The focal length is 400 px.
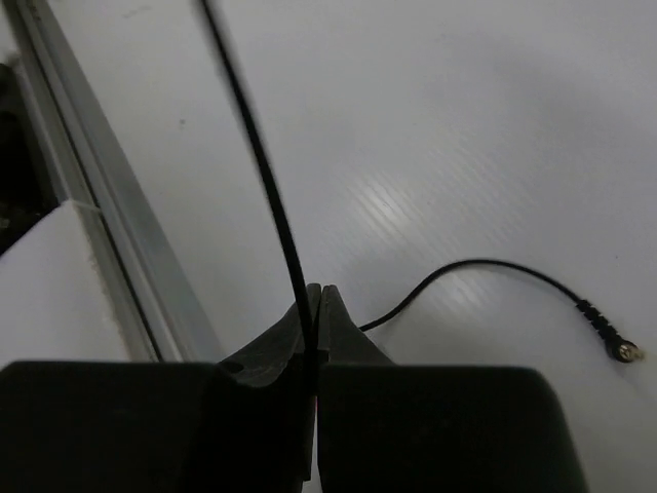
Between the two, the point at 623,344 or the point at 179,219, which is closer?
the point at 623,344

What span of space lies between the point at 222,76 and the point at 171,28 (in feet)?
0.269

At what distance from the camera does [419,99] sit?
0.659 ft

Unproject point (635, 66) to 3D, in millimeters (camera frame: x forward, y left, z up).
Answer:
(169, -126, 75)

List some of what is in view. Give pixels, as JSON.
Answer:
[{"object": "cable", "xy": [258, 154]}]

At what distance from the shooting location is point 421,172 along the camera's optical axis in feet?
0.614

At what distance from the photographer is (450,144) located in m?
0.187

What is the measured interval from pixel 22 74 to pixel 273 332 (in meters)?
0.397

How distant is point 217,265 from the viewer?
211 mm

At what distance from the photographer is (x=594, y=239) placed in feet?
0.500

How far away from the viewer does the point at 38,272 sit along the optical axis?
9.76 inches

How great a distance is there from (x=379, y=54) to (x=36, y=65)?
0.346 m

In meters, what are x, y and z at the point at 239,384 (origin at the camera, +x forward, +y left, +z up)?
(0.041, 0.010, -0.014)

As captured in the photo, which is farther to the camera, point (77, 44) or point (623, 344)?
point (77, 44)

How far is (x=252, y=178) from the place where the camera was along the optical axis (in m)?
0.222

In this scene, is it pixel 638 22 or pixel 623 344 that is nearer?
pixel 623 344

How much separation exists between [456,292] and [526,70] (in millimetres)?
110

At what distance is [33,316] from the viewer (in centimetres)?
23.6
